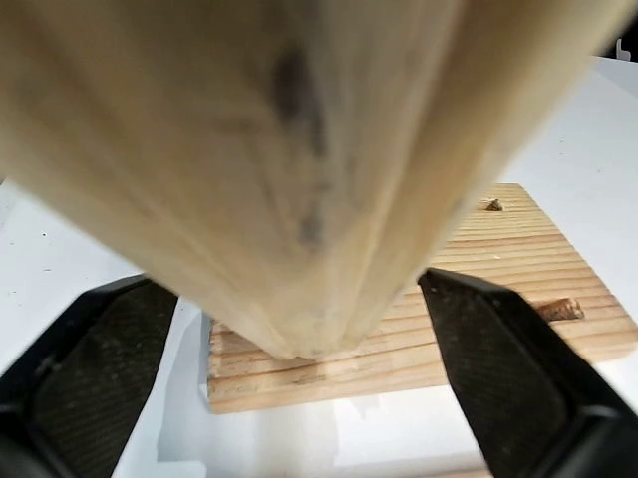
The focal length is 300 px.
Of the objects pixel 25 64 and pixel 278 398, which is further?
pixel 278 398

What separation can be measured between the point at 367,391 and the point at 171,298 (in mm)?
89

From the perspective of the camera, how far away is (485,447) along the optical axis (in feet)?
0.223

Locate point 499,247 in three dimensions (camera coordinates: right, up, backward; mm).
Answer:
(111, 5, -182)

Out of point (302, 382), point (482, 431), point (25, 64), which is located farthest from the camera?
point (302, 382)

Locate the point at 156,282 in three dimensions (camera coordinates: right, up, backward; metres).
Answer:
(-0.043, -0.007, -0.082)

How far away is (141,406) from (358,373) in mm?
80

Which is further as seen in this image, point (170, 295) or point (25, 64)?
point (170, 295)

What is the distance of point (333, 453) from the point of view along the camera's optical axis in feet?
0.412

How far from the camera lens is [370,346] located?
133 millimetres

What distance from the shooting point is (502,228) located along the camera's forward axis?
0.629ft

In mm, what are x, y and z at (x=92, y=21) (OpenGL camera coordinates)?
(-35, 37, -47)

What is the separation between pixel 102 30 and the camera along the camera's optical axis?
49mm

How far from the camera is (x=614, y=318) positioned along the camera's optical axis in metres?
0.154

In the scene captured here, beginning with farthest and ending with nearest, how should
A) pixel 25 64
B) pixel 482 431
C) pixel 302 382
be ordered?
pixel 302 382 → pixel 482 431 → pixel 25 64

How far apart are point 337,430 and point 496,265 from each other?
0.410 ft

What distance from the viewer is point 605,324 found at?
0.152 metres

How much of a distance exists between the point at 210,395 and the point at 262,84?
0.364ft

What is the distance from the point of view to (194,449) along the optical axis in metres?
0.124

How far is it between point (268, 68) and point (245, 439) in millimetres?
134

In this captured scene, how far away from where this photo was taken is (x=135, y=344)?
7.3 cm

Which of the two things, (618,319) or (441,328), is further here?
(618,319)

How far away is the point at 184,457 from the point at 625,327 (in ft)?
0.710
